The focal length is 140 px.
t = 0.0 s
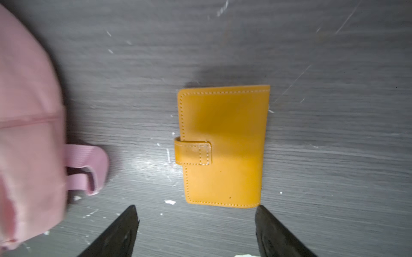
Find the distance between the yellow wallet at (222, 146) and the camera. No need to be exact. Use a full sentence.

The yellow wallet at (222, 146) lies at roughly 12 centimetres from the camera.

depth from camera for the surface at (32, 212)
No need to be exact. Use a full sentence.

Relative to the camera, the surface at (32, 212) sits at a depth of 14 centimetres.

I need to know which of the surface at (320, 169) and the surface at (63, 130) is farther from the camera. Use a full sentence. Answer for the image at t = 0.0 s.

Out of the surface at (320, 169) and the surface at (63, 130), the one further from the camera is the surface at (63, 130).

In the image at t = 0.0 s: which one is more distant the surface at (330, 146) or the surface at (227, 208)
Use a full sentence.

For the surface at (330, 146) versus the surface at (227, 208), the deeper object is the surface at (227, 208).

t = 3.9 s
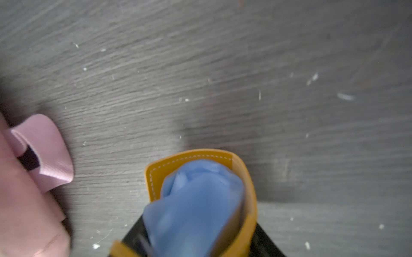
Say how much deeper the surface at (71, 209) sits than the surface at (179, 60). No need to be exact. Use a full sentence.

In this image, the surface at (71, 209) is behind the surface at (179, 60) by roughly 8 centimetres.

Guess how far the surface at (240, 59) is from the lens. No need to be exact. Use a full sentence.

In this image, the depth of the surface at (240, 59) is roughly 8 centimetres.

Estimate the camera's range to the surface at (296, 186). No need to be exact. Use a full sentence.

In camera coordinates, the surface at (296, 186) has a depth of 9 centimetres.

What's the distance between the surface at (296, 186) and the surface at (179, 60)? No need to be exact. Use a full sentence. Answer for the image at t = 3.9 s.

In the real scene, the surface at (296, 186) and the surface at (179, 60) are separated by 10 centimetres, point to point.

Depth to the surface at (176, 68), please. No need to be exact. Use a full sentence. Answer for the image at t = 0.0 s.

Along the camera's viewing axis, the surface at (176, 68) is 13 centimetres out.

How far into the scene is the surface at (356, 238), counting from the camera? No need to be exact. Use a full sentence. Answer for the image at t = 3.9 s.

Seen from the camera, the surface at (356, 238) lies at a depth of 9 centimetres.

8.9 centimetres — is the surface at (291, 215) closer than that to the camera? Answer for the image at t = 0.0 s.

No.

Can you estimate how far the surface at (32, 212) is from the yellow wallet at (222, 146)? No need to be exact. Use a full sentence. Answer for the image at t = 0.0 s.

Going straight from the yellow wallet at (222, 146) to the surface at (32, 212) covers 20 centimetres.

